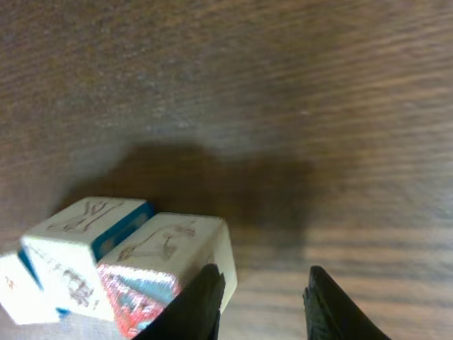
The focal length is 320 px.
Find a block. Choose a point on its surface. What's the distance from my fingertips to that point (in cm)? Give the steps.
Where the fingertips would meet: at (260, 281), depth ≈ 9.5 cm
Block: at (66, 244), depth ≈ 9.4 cm
Forward = object depth - fingertip depth = 9.4 - 9.5 = -0.1 cm
Right of the fingertips ≈ -5.8 cm
Down from the fingertips ≈ -1.1 cm
Distance = √(forward² + right² + down²) = √((-0.1)² + (-5.8)² + (-1.1)²) = 5.9 cm
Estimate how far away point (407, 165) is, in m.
0.09
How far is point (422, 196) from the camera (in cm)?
8.7
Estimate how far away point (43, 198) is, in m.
0.14
